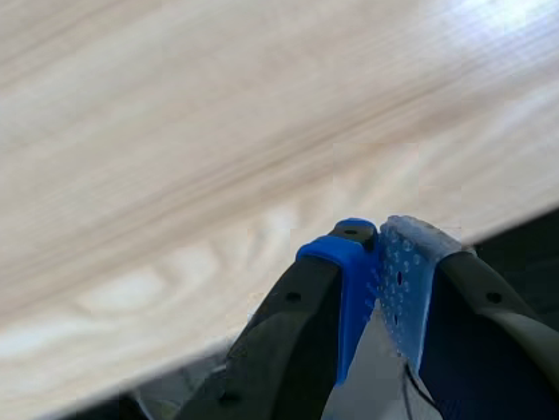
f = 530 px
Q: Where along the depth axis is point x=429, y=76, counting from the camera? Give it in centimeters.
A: Approximately 16.8 centimetres
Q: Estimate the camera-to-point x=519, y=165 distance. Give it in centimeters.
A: Approximately 15.7 centimetres
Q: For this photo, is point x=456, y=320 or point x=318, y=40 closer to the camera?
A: Point x=456, y=320
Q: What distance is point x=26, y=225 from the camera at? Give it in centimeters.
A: Approximately 20.7 centimetres
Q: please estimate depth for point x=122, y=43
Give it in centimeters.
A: Approximately 20.3 centimetres
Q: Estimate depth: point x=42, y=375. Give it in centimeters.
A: Approximately 19.8 centimetres
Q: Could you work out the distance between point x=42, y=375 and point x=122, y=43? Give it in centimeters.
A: Approximately 12.5 centimetres
